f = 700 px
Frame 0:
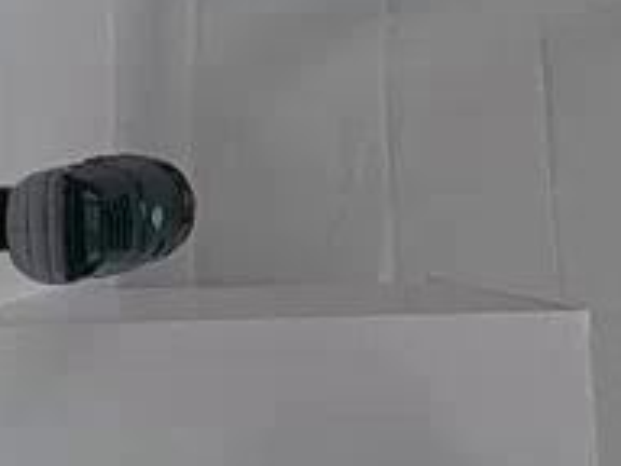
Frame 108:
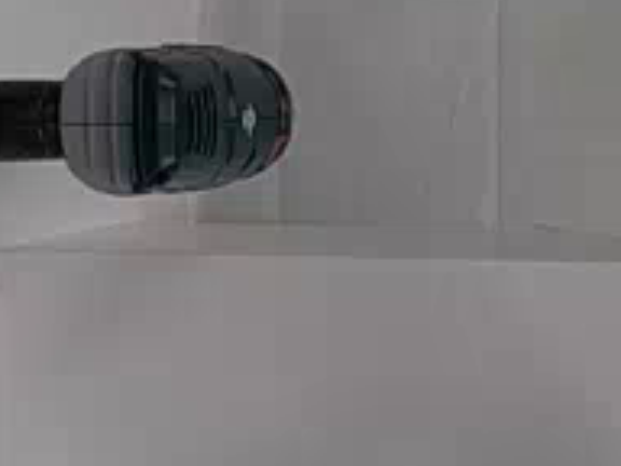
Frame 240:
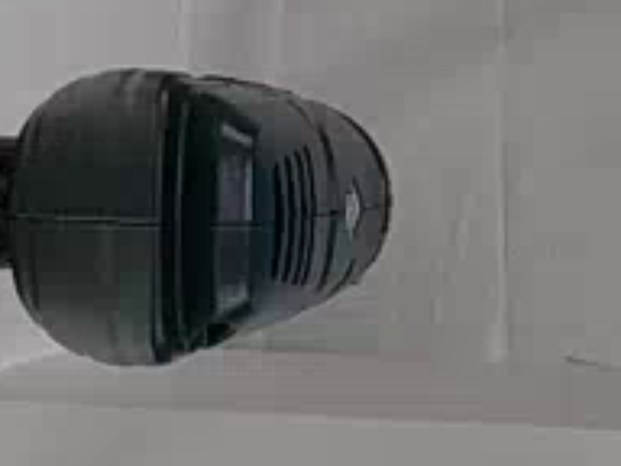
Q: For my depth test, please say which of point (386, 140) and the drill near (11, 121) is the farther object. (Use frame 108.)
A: Point (386, 140).
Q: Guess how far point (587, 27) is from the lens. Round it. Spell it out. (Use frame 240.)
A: Ninety-one centimetres.
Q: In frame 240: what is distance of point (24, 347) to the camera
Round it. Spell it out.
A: Thirty-nine centimetres.
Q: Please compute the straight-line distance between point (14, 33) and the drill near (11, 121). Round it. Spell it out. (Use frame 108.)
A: Twenty-two centimetres.
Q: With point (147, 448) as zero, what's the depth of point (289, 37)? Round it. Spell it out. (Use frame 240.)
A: Sixty-three centimetres.
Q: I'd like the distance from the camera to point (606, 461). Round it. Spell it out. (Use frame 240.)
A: Twenty-seven centimetres.
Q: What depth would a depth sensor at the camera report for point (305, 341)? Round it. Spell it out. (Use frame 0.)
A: Forty-two centimetres.
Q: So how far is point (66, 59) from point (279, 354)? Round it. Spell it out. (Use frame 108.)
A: Twenty-eight centimetres.
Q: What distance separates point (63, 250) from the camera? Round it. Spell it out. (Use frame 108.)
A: Thirty-eight centimetres.
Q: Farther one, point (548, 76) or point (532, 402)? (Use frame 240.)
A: Point (548, 76).
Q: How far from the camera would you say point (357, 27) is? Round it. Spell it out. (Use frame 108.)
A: Ninety-four centimetres.
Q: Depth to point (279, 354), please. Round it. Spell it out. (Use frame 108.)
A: Thirty-seven centimetres.
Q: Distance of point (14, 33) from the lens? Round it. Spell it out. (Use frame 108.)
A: Forty-one centimetres.
